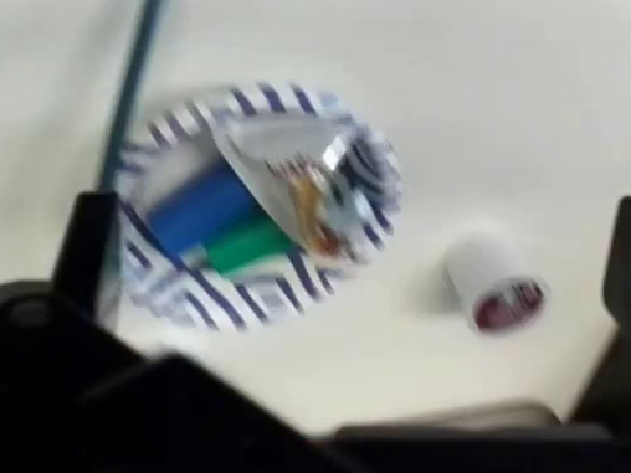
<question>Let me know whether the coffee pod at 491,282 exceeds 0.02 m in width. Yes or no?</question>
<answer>Yes</answer>
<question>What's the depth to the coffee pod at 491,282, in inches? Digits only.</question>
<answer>19.2</answer>
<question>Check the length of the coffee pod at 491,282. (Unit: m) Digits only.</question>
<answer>0.058</answer>
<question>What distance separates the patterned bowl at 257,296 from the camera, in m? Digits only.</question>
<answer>0.480</answer>
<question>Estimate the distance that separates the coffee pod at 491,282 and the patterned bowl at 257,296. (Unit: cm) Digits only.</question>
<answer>12.6</answer>
